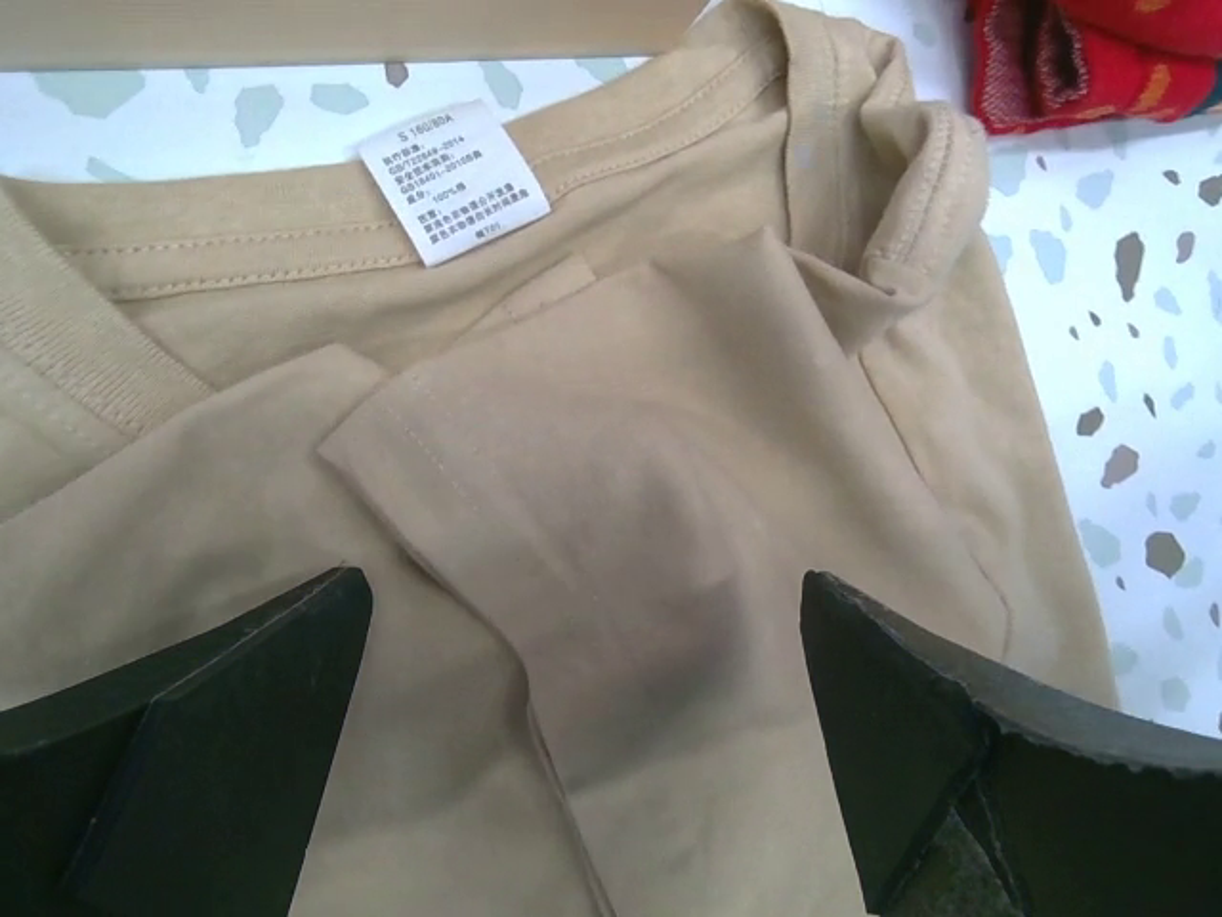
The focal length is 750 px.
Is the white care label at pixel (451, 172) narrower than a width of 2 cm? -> No
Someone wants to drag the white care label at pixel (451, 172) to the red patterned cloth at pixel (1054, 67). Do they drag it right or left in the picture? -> Right
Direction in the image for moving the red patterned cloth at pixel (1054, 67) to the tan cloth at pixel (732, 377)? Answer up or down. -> Down
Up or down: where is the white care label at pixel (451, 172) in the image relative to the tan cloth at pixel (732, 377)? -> Up
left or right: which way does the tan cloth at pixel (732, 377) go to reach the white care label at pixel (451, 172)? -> Left
